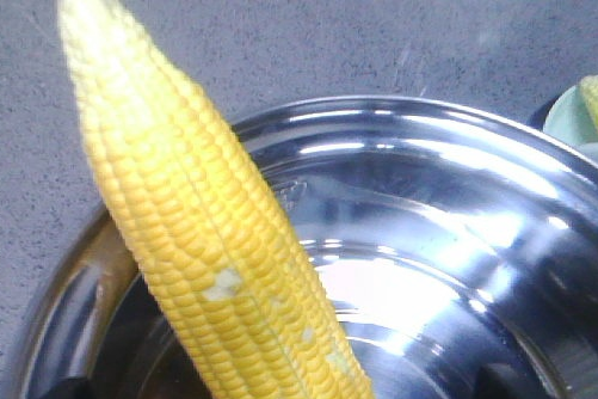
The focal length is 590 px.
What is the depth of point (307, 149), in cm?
22.7
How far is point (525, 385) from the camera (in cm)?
10.8
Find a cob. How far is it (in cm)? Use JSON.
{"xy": [232, 280], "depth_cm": 16.9}
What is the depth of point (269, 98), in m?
0.383
